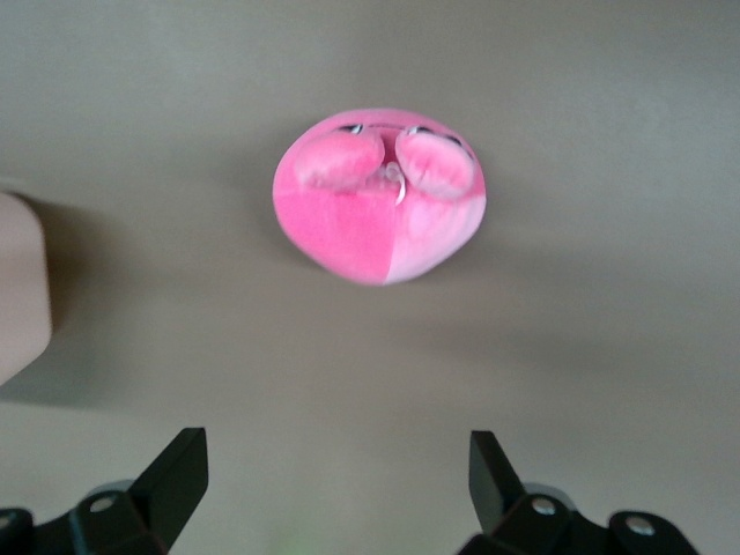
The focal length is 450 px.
Which vertical edge of the frame is the closest one to the tub at (17, 290), left or right?
A) right
B) left
Answer: B)
Nudging the tub at (17, 290) so it sits further from the image's vertical centre line means moving it which way, left or right?
A) right
B) left
Answer: B)
